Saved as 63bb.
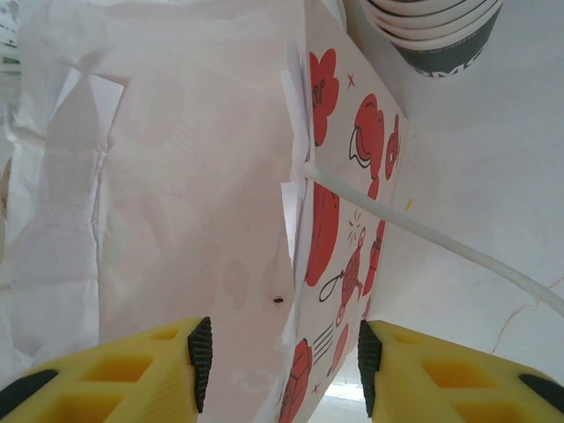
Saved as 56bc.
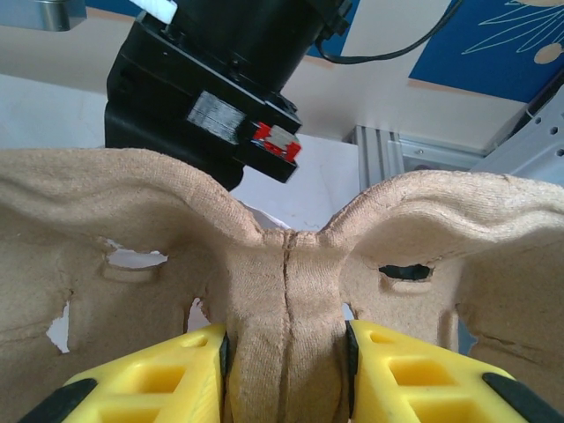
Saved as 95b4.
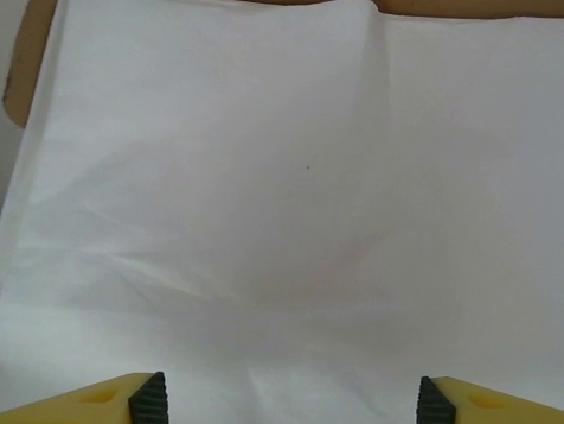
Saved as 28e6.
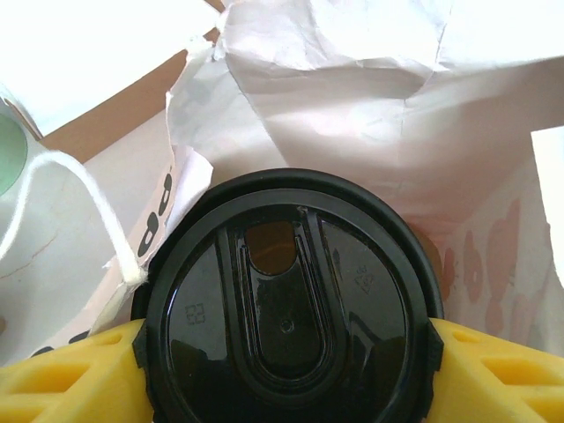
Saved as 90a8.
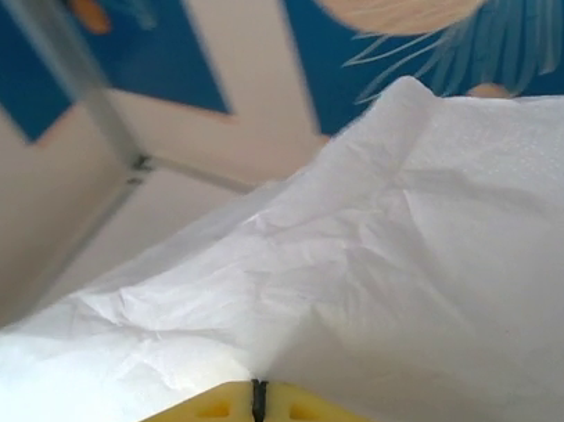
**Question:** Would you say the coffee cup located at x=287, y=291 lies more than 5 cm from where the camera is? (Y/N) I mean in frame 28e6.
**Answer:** Y.

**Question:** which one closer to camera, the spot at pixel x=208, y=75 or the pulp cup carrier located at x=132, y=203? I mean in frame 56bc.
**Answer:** I'd say the pulp cup carrier located at x=132, y=203.

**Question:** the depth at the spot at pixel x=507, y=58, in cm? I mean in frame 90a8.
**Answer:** Maybe 43.1 cm.

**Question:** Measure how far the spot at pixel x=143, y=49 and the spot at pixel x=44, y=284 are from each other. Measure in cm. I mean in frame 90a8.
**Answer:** It's about 37.7 cm.

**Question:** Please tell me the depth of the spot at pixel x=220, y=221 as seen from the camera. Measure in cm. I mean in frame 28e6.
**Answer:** Approximately 9.0 cm.

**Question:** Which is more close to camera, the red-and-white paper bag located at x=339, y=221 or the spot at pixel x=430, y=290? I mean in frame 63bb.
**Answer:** The nearer one is the red-and-white paper bag located at x=339, y=221.

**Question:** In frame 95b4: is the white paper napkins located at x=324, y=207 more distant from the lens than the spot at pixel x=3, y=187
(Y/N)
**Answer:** N.

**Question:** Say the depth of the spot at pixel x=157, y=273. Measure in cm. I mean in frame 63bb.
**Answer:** 23.5 cm from the camera.

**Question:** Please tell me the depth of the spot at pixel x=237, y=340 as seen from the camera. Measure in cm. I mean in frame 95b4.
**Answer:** 13.2 cm.

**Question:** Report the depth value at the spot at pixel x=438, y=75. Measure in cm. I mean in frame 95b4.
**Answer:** It's 15.1 cm away.

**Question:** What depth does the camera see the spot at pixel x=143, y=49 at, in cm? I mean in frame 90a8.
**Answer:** Somewhere near 68.7 cm.

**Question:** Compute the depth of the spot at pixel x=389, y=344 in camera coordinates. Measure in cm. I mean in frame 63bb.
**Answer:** Looks like 7.5 cm.

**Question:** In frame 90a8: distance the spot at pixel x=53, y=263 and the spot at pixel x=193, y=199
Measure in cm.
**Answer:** Close to 25.4 cm.

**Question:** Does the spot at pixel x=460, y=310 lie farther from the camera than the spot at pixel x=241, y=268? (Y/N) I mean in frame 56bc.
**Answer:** Y.

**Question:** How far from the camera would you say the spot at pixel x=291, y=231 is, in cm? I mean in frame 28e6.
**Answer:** The spot at pixel x=291, y=231 sits about 9.1 cm away.

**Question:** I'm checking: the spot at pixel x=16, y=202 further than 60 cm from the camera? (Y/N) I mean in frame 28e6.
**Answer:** N.

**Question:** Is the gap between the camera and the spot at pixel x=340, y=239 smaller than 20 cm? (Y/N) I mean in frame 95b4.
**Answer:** Y.

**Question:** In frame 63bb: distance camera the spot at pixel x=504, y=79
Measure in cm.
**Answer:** Approximately 28.2 cm.

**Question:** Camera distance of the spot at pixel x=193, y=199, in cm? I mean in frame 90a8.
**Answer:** Maybe 80.0 cm.

